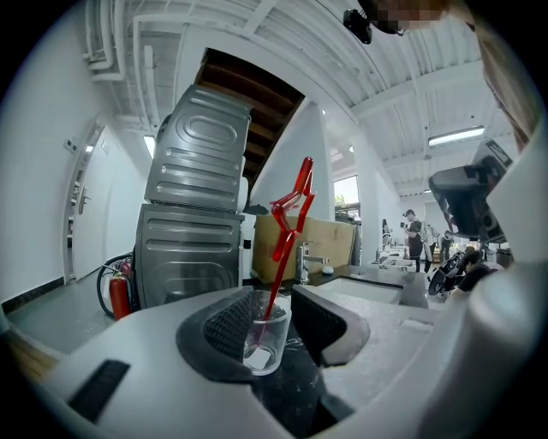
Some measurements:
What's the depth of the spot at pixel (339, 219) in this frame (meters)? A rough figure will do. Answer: I'd say 1.38 meters.
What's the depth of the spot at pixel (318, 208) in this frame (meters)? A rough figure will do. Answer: I'd say 1.23 meters.
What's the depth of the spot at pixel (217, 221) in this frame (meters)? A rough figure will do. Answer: I'd say 0.63 meters.
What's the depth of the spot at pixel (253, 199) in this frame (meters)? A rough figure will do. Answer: I'd say 2.53 meters.
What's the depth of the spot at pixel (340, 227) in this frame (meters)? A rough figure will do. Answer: I'd say 0.76 meters.
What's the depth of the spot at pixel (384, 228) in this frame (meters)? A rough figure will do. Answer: I'd say 4.19 meters.
